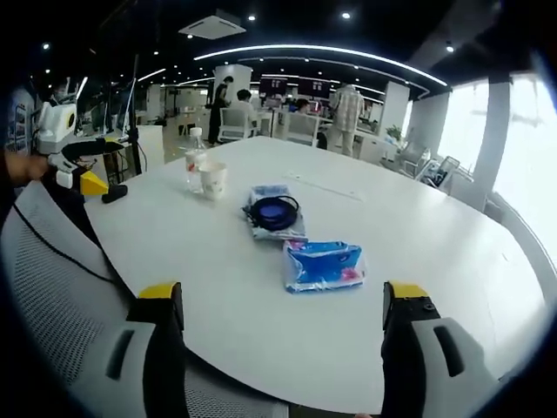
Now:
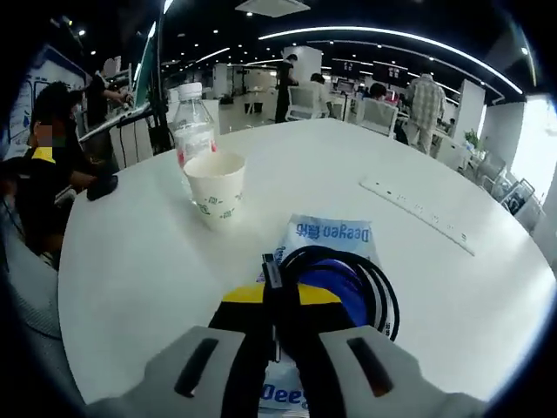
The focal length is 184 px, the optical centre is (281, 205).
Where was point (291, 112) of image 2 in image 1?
[223, 133]
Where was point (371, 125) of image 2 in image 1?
[296, 136]
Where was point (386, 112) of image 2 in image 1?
[310, 122]
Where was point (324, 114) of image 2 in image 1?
[253, 131]
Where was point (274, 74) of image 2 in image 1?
[205, 93]
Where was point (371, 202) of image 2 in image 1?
[289, 182]
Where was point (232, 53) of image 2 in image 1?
[167, 74]
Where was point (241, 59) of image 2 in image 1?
[174, 79]
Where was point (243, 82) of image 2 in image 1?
[174, 103]
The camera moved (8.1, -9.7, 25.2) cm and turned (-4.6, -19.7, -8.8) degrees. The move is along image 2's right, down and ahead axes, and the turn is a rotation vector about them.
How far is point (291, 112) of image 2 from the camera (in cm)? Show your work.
Match in image 1: (223, 133)
Lens distortion: too large to triangulate
Estimated depth: about 250.5 cm
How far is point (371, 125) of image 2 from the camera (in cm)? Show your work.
Match in image 1: (296, 136)
Lens distortion: too large to triangulate
Estimated depth: about 195.0 cm
